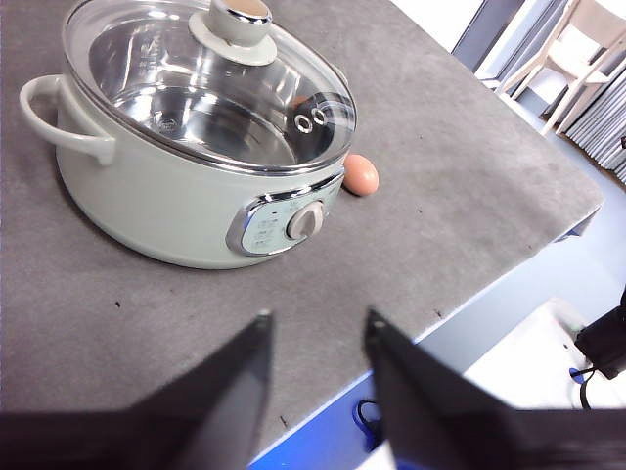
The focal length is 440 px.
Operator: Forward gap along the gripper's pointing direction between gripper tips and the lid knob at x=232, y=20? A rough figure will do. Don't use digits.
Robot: Twenty-four centimetres
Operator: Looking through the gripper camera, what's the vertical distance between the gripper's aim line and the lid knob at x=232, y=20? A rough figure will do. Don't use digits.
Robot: Ten centimetres up
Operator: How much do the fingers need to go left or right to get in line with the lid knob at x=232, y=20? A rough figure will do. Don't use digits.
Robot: Six centimetres left
